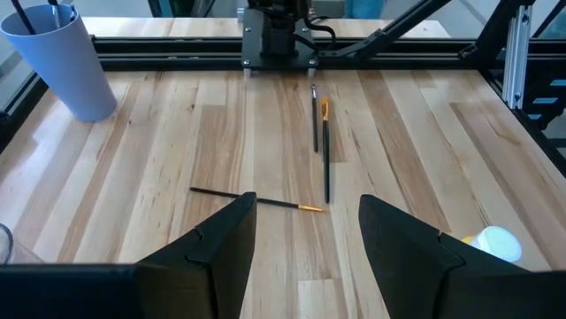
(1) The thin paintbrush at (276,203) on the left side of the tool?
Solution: yes
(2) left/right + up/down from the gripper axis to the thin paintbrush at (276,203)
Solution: left: 0.8 inches, down: 4.0 inches
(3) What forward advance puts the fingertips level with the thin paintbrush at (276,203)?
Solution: about 7.7 inches
